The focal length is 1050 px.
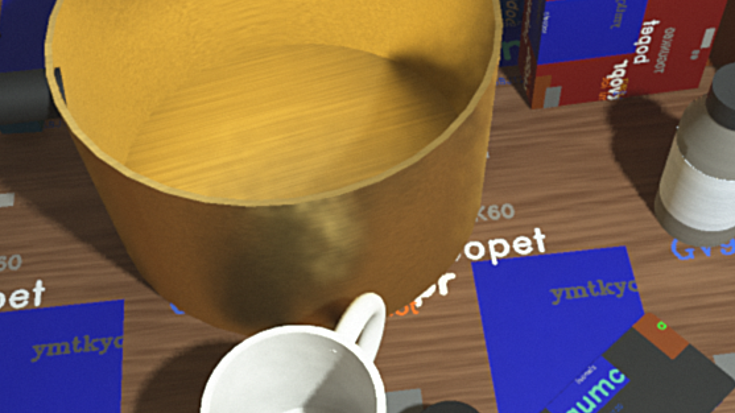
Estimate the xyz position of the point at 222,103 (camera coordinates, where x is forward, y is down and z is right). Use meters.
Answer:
(0.587, -0.057, -0.080)

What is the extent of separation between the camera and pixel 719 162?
47.2cm

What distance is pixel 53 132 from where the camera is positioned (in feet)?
1.920

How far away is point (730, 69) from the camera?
467 millimetres

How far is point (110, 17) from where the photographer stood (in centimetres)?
52.2

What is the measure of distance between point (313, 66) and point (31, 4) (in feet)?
0.597

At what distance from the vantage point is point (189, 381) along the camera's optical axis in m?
0.494

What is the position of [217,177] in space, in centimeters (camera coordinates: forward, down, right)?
(55.8, -1.5, -7.9)

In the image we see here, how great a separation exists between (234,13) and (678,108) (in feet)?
0.824

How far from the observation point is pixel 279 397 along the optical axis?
465 mm

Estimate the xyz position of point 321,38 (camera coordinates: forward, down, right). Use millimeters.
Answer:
(607, -96, -26)

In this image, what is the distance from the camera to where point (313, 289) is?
46.6 cm

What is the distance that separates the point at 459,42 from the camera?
0.537 m

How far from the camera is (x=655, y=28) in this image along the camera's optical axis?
0.540 metres
